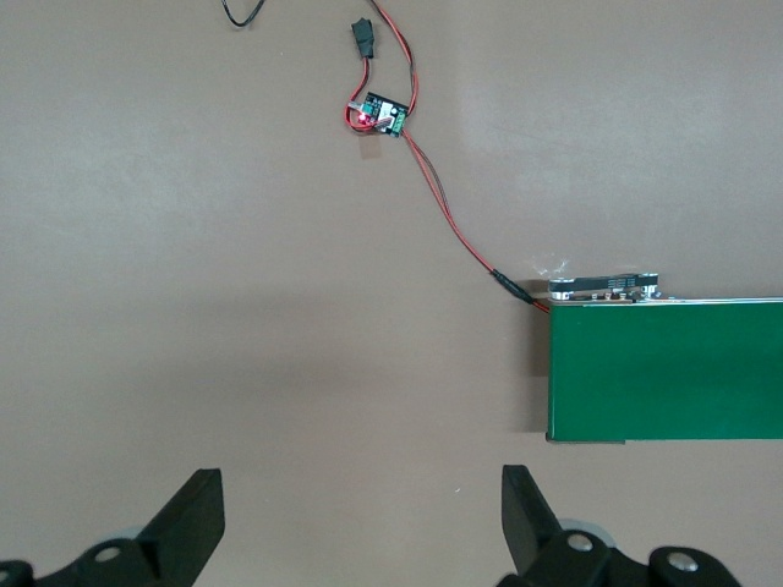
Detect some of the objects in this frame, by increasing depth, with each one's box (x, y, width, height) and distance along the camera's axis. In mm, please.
- green rectangular panel: [548, 298, 235, 143], 490 mm
- small circuit board: [548, 273, 111, 29], 501 mm
- small circuit board: [356, 93, 53, 44], 523 mm

